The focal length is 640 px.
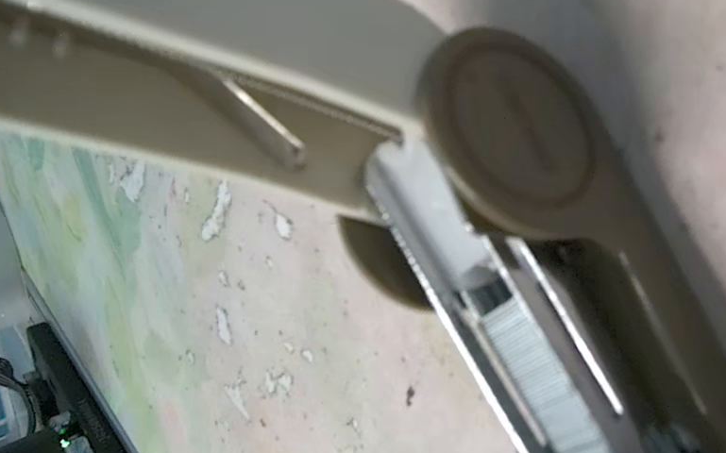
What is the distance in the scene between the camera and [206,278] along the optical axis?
222 mm

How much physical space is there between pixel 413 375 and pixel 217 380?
120mm

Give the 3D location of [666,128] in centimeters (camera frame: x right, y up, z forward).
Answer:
(3.6, 1.1, 7.0)

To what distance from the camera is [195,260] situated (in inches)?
8.89

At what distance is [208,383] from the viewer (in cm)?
24.8

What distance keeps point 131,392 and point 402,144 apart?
302 millimetres

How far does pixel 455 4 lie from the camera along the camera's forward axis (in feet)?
0.319

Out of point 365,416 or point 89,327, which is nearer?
point 365,416

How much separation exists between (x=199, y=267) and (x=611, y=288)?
0.169 m

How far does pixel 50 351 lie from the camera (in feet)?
1.475

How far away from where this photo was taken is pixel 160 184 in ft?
0.766

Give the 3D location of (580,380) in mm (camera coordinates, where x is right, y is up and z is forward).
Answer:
(25, -17, 70)

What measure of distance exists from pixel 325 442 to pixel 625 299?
0.406ft

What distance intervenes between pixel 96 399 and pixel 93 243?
12.6 centimetres

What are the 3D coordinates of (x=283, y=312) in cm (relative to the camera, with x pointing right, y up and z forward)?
(-1.8, -2.1, 18.0)

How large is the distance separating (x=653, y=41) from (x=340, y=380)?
11.5cm

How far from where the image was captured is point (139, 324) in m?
0.303

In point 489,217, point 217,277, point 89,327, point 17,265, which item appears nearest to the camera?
point 489,217

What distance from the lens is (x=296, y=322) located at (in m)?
0.175

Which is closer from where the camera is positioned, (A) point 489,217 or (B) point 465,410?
(A) point 489,217

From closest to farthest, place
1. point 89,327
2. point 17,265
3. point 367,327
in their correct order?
point 367,327
point 89,327
point 17,265

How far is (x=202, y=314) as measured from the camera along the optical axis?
23.3 cm

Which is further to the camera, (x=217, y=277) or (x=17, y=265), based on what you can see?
(x=17, y=265)
